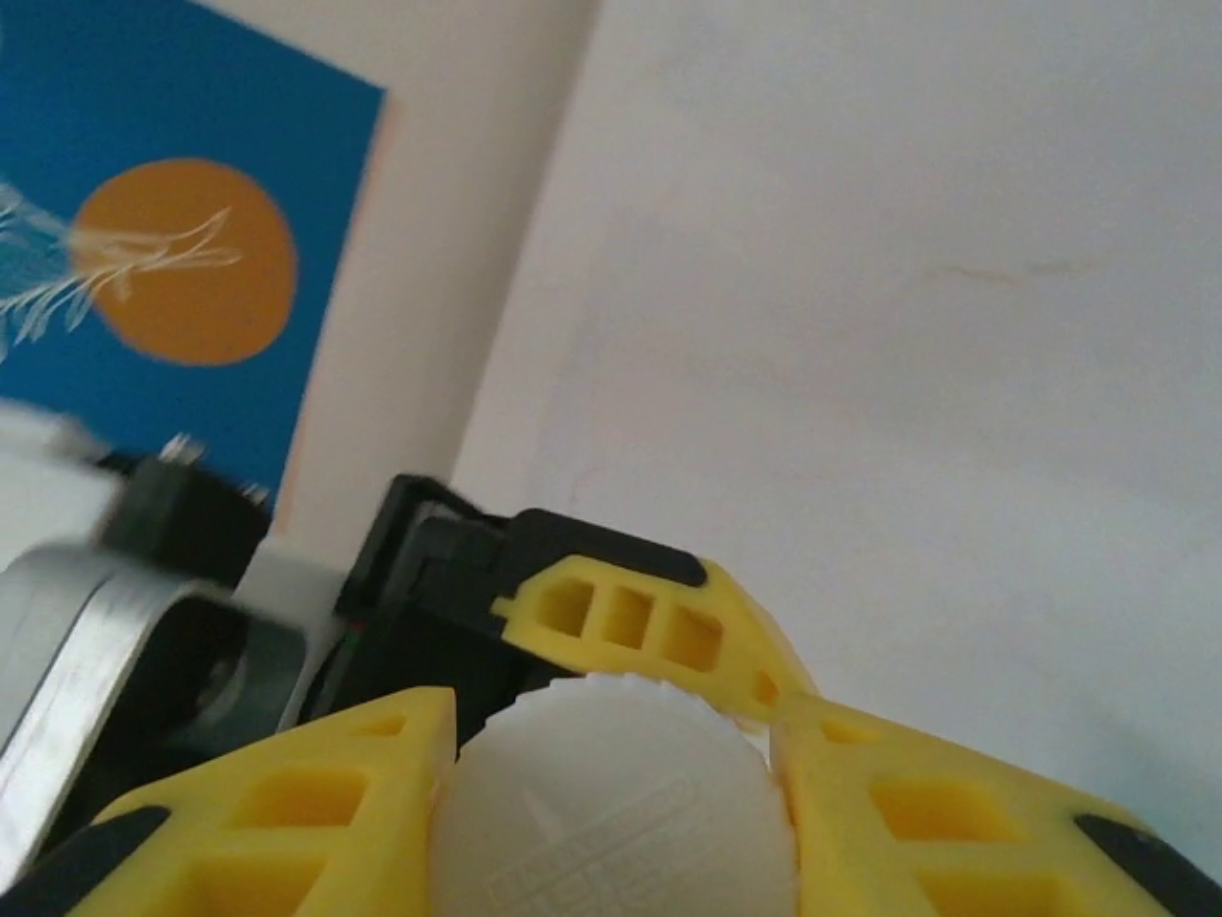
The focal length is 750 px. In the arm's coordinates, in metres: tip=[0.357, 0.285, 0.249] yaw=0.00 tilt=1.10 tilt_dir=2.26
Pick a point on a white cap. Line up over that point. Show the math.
White cap: pixel (608, 797)
Where the gripper would land: (1198, 703)
Error right in the picture: about 0.014 m (measured in the arm's xy plane; from this camera angle, the point appears left of the landing spot)
Error up in the picture: about -0.006 m
Picture right, in the arm's axes = (cos(yaw), sin(yaw)) = (cos(0.00), sin(0.00)) = (1.000, 0.000)
Picture up, in the arm's axes = (-sin(yaw), cos(yaw)) = (0.000, 1.000)
Move = error right * picture right + error up * picture up = 0.014 * (1.000, 0.000) + (-0.006) * (0.000, 1.000) = (0.014, -0.006) m
Goal = tip + move = (0.357, 0.285) + (0.014, -0.006) = (0.371, 0.279) m
Length of the move = sqrt(0.014^2 + (-0.006)^2) = 0.015 m
Lined up already (within 0.02 m)? 0.015 < 0.02, so yes
